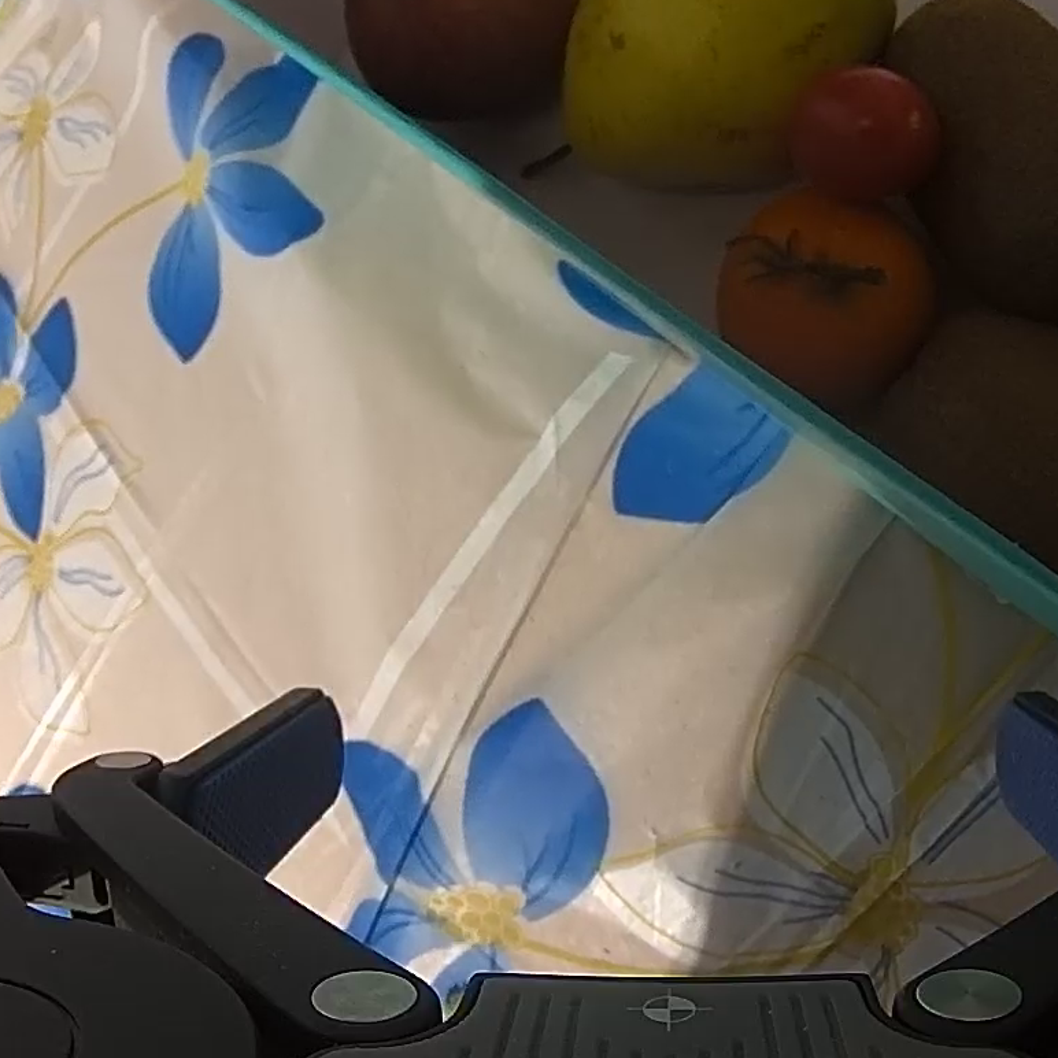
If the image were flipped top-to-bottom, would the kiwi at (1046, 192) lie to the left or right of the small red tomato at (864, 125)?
right
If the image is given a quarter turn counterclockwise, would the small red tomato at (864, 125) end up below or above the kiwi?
below
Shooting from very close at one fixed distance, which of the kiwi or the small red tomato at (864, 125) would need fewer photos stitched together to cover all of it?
the small red tomato
